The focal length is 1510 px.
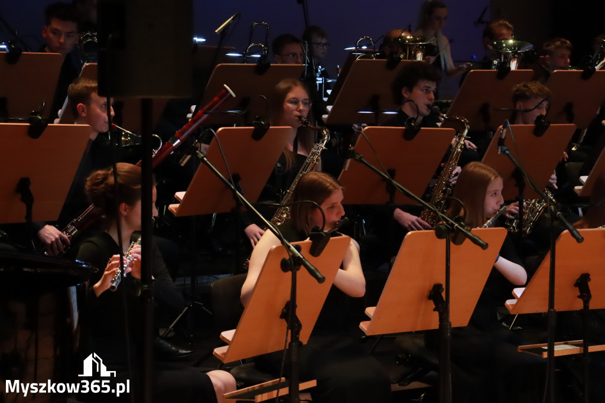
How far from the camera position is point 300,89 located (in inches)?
304

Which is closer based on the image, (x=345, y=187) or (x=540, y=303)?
(x=540, y=303)

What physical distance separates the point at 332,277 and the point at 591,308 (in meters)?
1.24

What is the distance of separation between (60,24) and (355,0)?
553 centimetres

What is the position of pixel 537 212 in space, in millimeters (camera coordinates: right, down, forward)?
(1291, 60, 8273)

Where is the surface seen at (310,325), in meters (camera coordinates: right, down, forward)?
(0.03, 0.41, 4.98)

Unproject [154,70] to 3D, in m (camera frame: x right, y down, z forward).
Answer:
(-0.32, -0.29, 3.29)

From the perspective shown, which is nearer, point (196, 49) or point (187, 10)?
point (187, 10)

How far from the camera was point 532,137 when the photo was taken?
7.40 meters

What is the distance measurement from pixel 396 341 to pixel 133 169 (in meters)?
1.45

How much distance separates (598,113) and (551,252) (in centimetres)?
547

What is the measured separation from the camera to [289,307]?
457 cm

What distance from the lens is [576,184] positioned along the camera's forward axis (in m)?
9.02

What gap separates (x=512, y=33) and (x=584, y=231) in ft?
18.7

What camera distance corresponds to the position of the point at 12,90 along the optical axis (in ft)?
24.2

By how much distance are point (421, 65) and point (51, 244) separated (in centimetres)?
289

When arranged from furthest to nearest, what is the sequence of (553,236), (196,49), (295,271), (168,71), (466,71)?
(466,71) → (196,49) → (553,236) → (295,271) → (168,71)

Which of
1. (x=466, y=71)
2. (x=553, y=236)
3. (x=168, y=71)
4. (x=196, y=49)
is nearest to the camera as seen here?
(x=168, y=71)

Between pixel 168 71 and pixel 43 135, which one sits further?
pixel 43 135

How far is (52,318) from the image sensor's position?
12.7 feet

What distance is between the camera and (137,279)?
502cm

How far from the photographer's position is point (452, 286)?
521 centimetres

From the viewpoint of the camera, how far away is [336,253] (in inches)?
188
